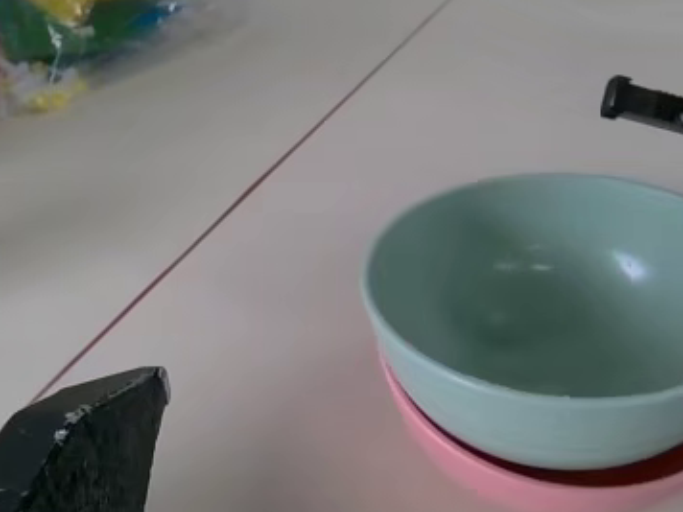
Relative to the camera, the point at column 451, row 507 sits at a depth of 25 cm.
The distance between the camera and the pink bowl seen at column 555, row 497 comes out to 23 cm.
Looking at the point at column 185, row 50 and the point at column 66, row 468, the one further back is the point at column 185, row 50.
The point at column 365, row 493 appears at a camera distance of 25 cm.
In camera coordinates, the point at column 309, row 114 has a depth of 45 cm.
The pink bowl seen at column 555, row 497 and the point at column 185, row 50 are 39 cm apart.
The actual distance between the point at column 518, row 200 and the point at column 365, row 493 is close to 12 cm.
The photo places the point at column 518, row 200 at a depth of 29 cm.
